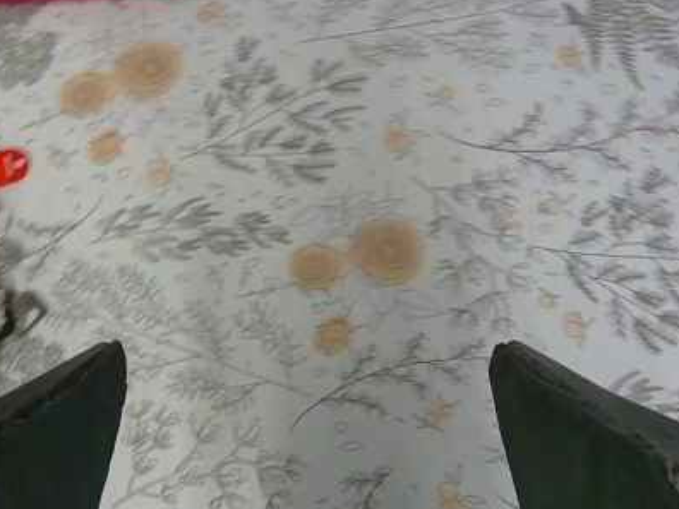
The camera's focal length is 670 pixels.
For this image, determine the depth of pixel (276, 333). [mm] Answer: 363 millimetres.
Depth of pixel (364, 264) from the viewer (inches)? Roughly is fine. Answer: 15 inches.
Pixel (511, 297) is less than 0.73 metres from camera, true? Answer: Yes.
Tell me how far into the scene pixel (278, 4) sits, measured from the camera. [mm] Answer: 418 millimetres.
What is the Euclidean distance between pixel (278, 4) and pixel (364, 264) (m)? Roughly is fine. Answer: 0.17 metres.
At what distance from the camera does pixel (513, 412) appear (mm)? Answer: 137 millimetres.
